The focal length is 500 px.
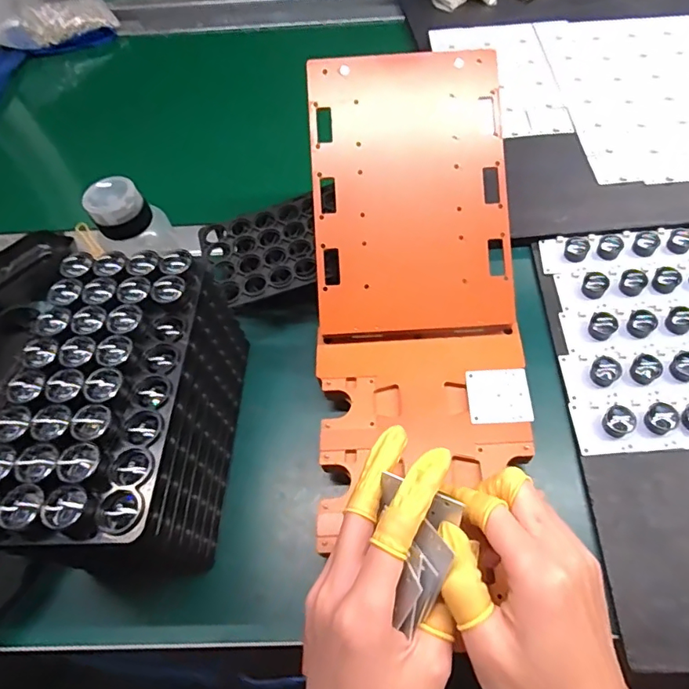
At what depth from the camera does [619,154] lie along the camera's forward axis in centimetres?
51.7

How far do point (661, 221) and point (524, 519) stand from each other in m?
0.378

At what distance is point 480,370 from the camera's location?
1.291 feet

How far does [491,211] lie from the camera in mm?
400

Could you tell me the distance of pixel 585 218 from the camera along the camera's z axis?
0.484 meters

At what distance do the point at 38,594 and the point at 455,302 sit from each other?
37.9 centimetres

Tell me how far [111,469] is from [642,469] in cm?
36.8

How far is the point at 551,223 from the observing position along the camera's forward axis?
19.24 inches

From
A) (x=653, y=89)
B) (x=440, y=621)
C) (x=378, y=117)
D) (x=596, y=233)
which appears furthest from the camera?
(x=653, y=89)

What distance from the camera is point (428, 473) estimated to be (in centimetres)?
25.5

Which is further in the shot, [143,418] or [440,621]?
[143,418]

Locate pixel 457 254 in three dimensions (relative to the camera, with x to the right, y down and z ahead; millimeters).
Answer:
(94, -74, 402)

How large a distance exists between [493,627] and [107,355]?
0.266 m

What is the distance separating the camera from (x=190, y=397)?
0.350 m

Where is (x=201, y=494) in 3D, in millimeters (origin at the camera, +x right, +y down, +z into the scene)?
(-98, 104, 362)

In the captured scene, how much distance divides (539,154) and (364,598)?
19.31 inches

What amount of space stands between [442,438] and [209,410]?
17.5 centimetres

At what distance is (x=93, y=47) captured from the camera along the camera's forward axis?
787 millimetres

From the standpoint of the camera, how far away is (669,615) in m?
0.319

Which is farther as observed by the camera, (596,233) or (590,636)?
(596,233)

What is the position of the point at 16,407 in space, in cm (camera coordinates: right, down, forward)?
(-19.0, 3.6, 31.1)

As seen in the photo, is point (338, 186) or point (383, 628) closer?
point (383, 628)

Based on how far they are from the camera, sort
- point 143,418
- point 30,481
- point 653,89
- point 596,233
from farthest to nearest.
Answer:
point 653,89 > point 596,233 > point 143,418 > point 30,481
